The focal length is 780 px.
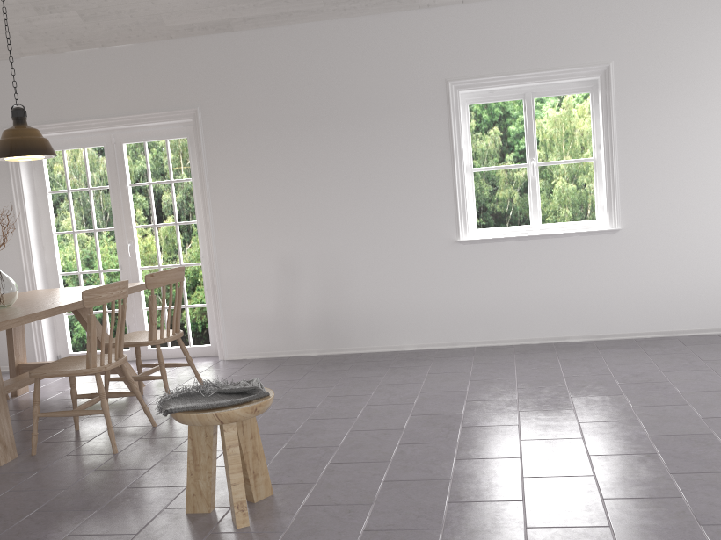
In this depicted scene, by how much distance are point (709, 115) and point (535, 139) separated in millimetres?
1272

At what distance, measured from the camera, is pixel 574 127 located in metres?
6.06

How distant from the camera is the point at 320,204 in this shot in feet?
20.6

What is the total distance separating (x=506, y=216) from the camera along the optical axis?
6.23 metres

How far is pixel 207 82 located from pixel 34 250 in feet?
7.05

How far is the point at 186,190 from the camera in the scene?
670 cm

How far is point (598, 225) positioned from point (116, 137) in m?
4.07

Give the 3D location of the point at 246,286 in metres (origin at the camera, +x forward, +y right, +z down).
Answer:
(6.47, -0.94, 0.14)

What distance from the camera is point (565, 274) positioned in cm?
599

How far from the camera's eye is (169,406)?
313 centimetres

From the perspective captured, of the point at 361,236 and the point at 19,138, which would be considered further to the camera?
the point at 361,236

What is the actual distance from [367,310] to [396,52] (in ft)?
6.67

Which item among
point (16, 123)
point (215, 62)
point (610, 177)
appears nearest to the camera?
point (16, 123)

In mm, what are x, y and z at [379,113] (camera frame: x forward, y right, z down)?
(6120, 149, -1220)

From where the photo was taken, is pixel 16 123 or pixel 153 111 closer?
pixel 16 123

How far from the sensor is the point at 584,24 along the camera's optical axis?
227 inches

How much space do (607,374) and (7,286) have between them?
383cm

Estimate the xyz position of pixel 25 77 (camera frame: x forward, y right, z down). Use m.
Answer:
(6.62, -2.78, -1.60)

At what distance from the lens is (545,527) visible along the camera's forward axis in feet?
9.18

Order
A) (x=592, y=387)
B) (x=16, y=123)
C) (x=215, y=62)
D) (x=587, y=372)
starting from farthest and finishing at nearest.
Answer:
(x=215, y=62) > (x=16, y=123) > (x=587, y=372) > (x=592, y=387)

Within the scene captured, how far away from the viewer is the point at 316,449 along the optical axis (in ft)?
13.0

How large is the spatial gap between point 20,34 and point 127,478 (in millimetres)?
4205
